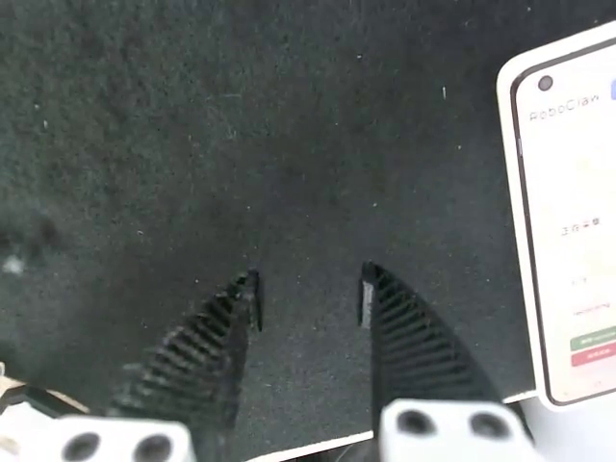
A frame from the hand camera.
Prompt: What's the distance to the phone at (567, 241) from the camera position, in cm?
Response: 17.1 centimeters

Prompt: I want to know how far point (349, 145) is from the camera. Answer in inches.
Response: 6.1 inches

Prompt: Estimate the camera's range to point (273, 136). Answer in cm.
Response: 15.2 centimeters

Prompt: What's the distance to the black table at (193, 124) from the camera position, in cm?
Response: 14.9 centimeters

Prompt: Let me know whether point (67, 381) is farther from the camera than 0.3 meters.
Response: nope

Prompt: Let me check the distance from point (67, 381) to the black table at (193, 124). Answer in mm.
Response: 127 millimeters

